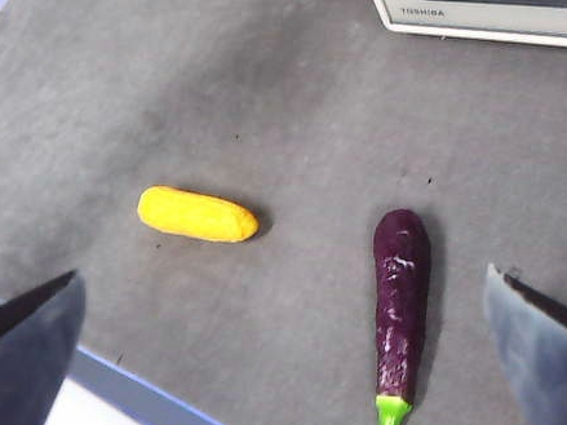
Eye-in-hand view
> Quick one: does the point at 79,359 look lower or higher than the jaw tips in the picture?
lower
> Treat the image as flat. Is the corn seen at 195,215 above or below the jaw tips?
above
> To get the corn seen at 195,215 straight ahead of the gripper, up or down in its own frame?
down
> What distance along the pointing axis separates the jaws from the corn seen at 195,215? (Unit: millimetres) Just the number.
372
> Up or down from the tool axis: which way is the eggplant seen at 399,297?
down
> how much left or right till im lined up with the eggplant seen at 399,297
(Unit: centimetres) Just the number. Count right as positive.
8.0
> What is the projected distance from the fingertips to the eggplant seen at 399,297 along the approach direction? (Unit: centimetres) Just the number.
25.3
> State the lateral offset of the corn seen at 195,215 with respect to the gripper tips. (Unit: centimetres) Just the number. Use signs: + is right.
-8.9
